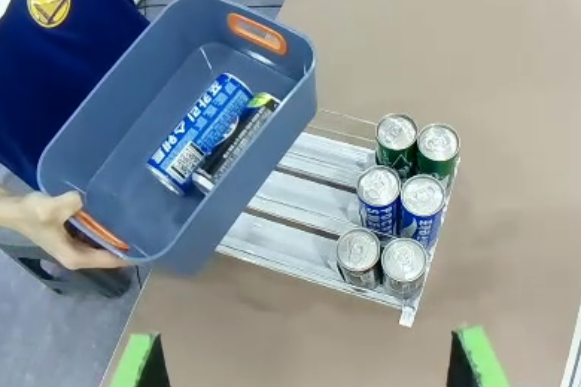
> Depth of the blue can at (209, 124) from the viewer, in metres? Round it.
0.58m
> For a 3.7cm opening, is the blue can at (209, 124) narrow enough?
no
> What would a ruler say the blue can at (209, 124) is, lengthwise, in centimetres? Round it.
14cm
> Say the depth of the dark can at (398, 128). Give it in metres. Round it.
0.65m
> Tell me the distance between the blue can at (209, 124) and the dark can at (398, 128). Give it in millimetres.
228mm
